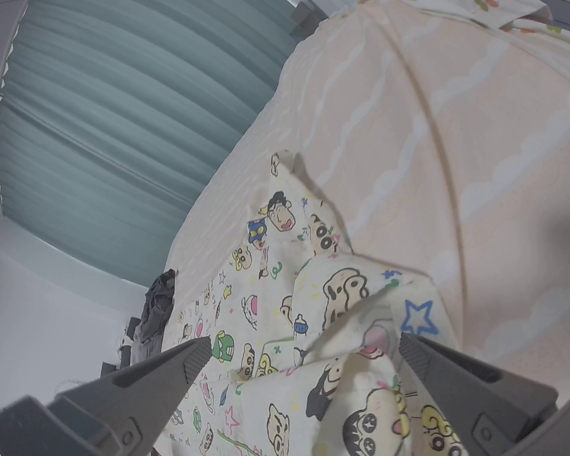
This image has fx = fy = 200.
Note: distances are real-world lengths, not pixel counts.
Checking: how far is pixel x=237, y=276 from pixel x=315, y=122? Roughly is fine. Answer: Looks like 0.26 meters.
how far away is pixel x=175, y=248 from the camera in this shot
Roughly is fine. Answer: Looks like 1.31 meters.
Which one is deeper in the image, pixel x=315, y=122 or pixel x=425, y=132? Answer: Pixel x=315, y=122 sits farther back.
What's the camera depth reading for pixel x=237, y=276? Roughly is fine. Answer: About 0.32 meters from the camera.
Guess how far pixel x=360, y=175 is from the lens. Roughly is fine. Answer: Maybe 0.17 meters.
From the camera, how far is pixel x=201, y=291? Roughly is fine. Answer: Pixel x=201, y=291 sits about 0.47 meters away.
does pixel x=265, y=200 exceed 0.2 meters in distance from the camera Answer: yes
